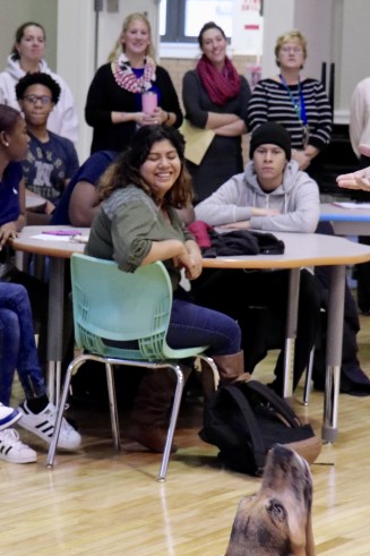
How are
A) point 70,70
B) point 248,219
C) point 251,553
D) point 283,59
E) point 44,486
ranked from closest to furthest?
point 251,553, point 44,486, point 248,219, point 283,59, point 70,70

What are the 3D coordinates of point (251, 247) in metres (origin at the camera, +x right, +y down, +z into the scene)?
(0.25, -0.12, 6.25)

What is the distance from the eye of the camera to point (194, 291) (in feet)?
22.3

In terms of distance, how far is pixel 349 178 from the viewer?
419 centimetres

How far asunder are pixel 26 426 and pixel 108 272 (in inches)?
30.4

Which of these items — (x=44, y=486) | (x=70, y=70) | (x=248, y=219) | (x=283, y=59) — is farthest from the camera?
(x=70, y=70)

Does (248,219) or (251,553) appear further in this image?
(248,219)

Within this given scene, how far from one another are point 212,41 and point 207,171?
30.0 inches

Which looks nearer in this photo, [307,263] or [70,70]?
[307,263]

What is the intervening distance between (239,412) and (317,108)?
12.0 feet

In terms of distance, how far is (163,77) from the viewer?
359 inches

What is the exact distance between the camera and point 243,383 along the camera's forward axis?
6.03 meters

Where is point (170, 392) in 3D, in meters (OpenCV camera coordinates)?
(-0.06, 0.43, 6.22)

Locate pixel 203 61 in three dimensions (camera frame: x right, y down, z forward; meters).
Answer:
(0.11, -1.26, 9.61)

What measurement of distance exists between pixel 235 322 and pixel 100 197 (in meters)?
0.67

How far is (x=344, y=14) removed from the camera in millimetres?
11891

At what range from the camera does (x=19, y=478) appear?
5765 mm

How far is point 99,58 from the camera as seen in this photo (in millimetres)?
12422

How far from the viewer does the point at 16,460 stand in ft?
19.6

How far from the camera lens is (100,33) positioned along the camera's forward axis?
12487mm

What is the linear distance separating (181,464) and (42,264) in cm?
133

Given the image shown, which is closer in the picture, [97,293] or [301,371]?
[97,293]

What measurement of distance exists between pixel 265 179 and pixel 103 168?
0.73m
